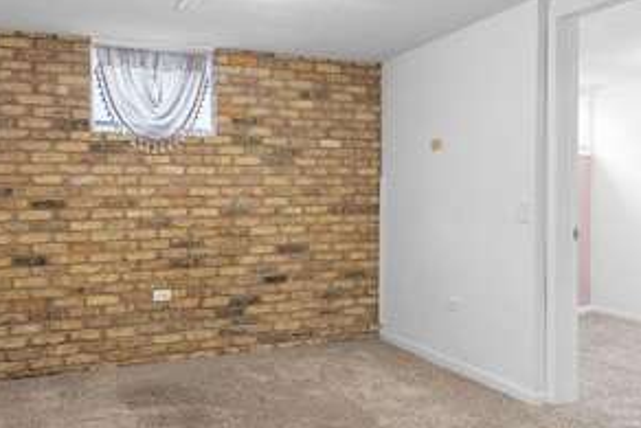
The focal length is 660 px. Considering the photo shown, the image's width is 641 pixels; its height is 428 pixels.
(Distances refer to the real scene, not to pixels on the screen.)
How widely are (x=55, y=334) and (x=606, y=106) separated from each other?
5.88m

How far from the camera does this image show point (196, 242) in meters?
4.98

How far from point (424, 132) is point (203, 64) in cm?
176

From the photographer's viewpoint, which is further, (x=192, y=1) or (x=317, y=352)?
(x=317, y=352)

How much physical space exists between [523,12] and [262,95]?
204 cm

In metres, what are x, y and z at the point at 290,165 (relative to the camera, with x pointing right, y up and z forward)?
(-0.25, 0.38, 5.30)

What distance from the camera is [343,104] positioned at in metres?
5.51

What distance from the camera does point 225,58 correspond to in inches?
200

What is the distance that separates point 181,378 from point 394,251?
2.09 metres

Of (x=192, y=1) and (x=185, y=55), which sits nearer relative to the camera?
(x=192, y=1)

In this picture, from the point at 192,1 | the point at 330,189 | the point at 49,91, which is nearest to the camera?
the point at 192,1

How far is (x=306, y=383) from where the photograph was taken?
433 centimetres

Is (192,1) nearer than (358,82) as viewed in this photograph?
Yes

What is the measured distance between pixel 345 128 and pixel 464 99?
117 cm

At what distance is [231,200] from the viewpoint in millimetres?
5086

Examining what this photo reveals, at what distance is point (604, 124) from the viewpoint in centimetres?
716

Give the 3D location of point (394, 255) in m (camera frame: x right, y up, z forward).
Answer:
(0.61, -0.35, 5.54)

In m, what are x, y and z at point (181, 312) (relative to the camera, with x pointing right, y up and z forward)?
(-1.06, -0.75, 4.92)

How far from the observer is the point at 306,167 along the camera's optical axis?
5360mm

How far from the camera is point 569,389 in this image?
3995 millimetres

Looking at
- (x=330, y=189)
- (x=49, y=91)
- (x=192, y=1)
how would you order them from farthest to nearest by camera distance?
(x=330, y=189)
(x=49, y=91)
(x=192, y=1)

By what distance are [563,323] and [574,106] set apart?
1288 millimetres

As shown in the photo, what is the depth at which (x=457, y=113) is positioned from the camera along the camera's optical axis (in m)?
4.72
